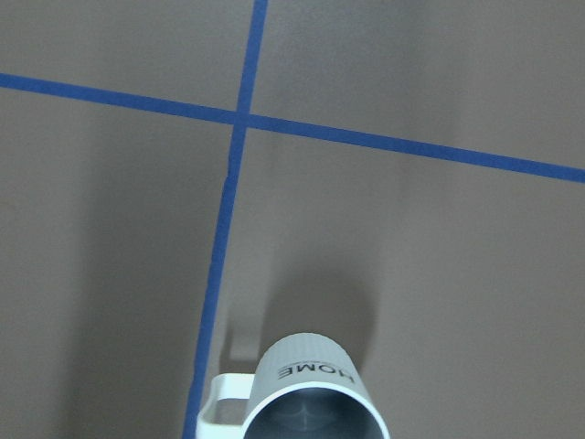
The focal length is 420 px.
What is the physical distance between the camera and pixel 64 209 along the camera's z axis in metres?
0.314

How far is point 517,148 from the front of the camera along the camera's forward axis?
0.319 metres

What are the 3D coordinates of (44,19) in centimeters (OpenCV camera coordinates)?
(-18.3, -14.6, 30.9)

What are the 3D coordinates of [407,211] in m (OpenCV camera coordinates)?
(0.086, -0.005, 0.319)

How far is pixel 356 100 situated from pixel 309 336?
179 millimetres

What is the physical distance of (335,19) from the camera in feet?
1.026

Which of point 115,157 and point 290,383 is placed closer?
point 290,383

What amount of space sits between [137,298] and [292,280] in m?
0.118

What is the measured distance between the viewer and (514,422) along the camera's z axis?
327 mm

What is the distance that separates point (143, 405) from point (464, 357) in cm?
24.8

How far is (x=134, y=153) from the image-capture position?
0.314 metres

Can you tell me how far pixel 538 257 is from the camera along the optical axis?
32.2 cm

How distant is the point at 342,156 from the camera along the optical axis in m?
0.317

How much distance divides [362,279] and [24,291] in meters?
0.254

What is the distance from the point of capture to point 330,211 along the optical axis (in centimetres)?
31.8

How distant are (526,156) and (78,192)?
33.8cm

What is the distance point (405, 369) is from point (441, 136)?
0.586 feet

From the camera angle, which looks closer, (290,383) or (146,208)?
(290,383)

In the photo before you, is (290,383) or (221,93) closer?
(290,383)

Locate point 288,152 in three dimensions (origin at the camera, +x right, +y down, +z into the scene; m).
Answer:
(-0.004, -0.049, 0.316)

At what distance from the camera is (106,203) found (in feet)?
1.032
